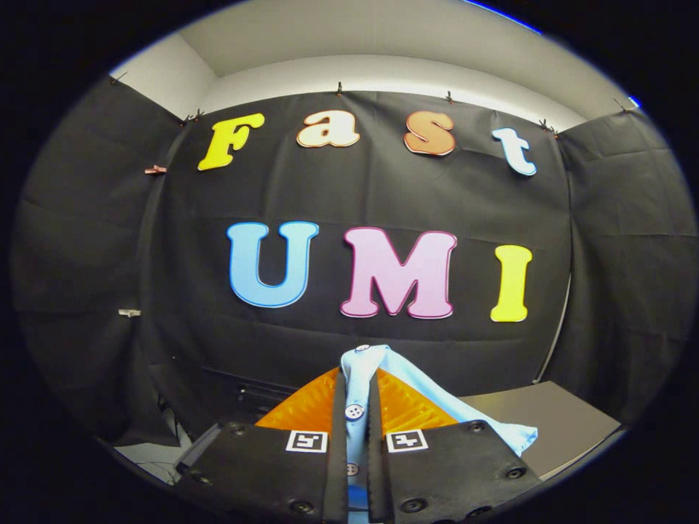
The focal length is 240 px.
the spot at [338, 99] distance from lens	783 millimetres.
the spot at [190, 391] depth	750 millimetres.
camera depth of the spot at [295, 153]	778 millimetres.
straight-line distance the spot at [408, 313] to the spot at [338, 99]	1012 millimetres.
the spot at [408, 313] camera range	721 millimetres.
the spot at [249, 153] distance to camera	792 millimetres.
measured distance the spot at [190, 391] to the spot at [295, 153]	1254 millimetres.
